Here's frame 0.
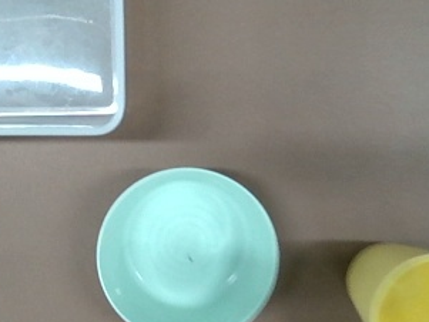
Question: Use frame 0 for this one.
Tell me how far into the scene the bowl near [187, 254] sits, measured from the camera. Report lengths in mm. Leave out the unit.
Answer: 400

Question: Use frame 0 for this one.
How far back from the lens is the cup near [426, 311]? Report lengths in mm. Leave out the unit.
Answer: 389

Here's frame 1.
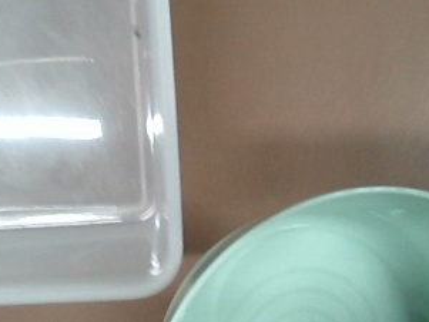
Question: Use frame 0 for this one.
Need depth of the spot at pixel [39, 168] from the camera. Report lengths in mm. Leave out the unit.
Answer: 391

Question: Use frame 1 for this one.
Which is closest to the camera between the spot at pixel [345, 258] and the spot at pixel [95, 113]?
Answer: spot at pixel [345, 258]

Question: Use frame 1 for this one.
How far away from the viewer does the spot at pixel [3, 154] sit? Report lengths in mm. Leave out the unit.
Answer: 257

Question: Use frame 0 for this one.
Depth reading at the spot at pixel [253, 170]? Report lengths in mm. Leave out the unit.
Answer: 401

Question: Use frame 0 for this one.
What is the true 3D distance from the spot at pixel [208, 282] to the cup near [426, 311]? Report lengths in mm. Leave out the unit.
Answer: 155

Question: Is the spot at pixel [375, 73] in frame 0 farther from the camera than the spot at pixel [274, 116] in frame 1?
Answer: Yes.

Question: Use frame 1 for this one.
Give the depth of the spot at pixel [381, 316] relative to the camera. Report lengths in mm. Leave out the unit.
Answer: 187

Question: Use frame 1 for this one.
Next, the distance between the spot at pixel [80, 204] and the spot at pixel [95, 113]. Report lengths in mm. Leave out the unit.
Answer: 44

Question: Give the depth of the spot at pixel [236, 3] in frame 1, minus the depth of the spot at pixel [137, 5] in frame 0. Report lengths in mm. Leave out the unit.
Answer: -123

